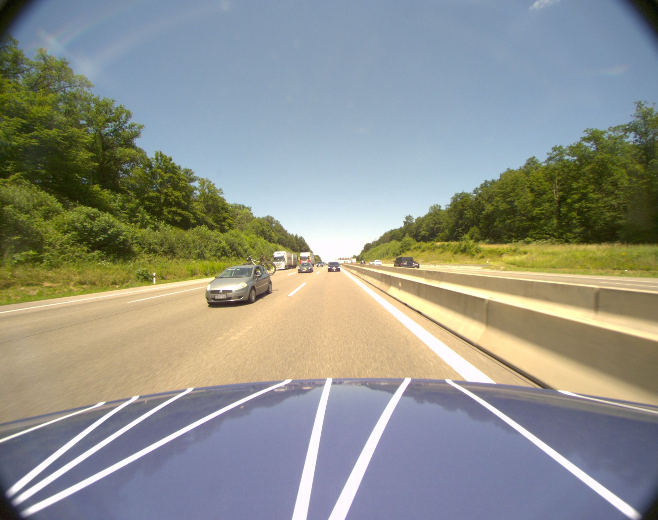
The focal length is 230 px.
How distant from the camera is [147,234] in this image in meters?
29.6

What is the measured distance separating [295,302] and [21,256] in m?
20.4

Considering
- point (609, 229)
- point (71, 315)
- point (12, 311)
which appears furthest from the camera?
point (609, 229)

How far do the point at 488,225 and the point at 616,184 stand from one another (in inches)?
991

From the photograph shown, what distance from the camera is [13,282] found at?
14.1 meters

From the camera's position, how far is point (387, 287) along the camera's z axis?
1031 centimetres

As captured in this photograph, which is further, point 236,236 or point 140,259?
point 236,236

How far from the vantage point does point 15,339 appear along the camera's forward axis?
5.84m

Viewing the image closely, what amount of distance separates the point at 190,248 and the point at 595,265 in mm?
52193

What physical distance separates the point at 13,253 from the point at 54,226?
5.21 metres

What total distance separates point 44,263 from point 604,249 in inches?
2212

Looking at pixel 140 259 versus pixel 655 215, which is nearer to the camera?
pixel 140 259

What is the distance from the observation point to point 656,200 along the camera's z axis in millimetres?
32391

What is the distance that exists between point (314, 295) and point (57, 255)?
21.2 metres

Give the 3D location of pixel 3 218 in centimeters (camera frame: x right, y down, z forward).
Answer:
(-2108, -265, 1512)

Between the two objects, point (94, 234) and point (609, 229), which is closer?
point (94, 234)

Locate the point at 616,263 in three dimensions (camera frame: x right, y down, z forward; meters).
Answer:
(31.26, 0.40, 25.16)

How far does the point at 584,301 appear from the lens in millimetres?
4389

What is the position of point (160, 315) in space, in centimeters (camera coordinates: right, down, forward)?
(-571, 189, 784)

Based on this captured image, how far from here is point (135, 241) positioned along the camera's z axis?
2585cm

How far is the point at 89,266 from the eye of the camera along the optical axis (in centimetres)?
1959

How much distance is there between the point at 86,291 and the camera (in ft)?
55.7

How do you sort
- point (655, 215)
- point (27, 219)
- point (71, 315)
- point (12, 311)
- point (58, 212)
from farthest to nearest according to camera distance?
point (655, 215)
point (58, 212)
point (27, 219)
point (12, 311)
point (71, 315)
